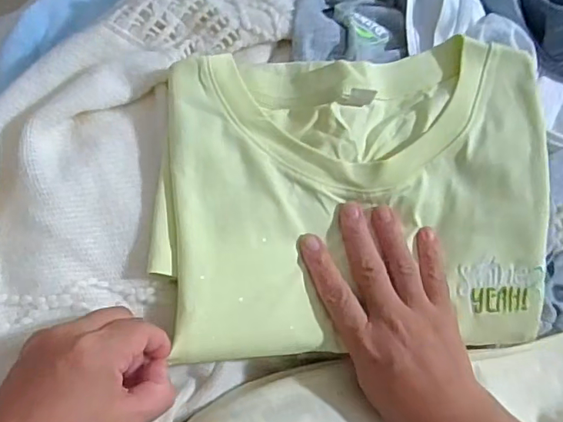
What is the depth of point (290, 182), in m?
0.35
